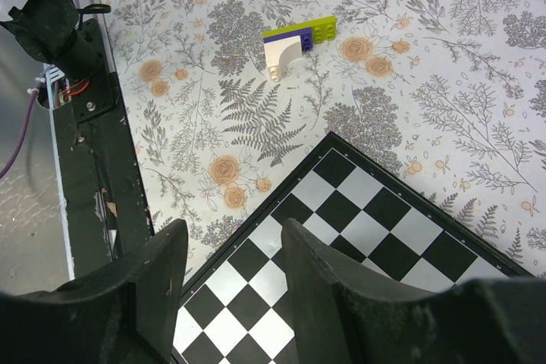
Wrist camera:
With the gripper as reference, the flowery cloth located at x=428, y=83 sits to the right.
Looking down the gripper's axis, the fingertips are behind the flowery cloth by 11 in.
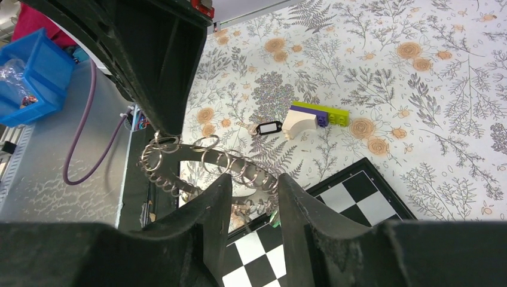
With the gripper as reference, the chessboard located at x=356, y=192 sits to the right.
Looking down the gripper's axis, the fingertips are behind the chessboard by 4 in.
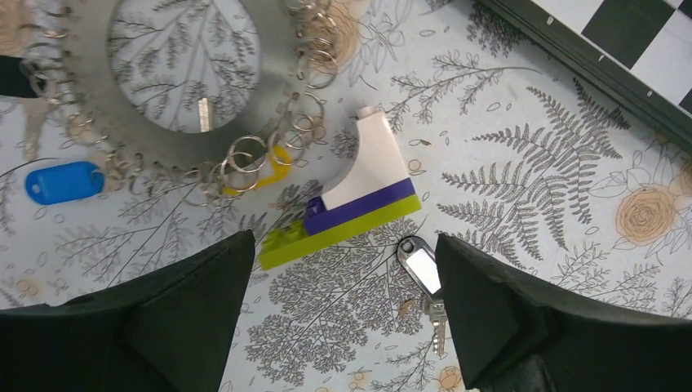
With the gripper as reference, the silver key located at x=433, y=305 sits to the right.
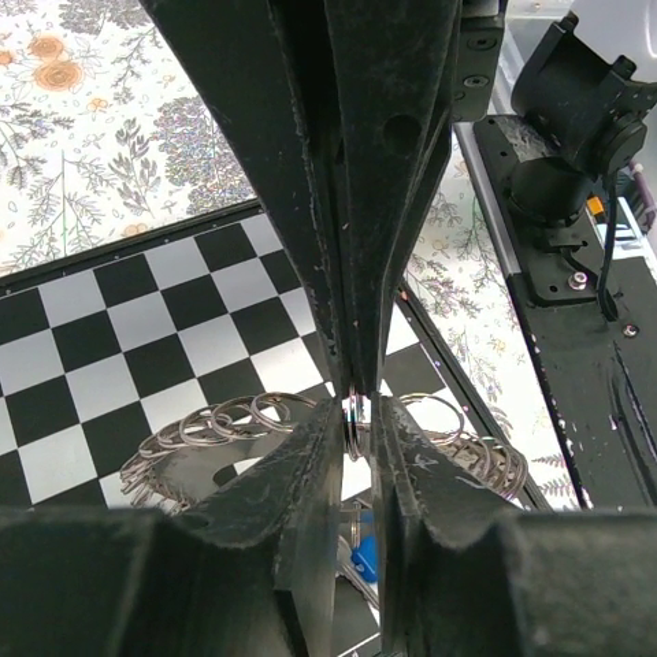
With the gripper as reference, the chessboard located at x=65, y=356 sits to the left.
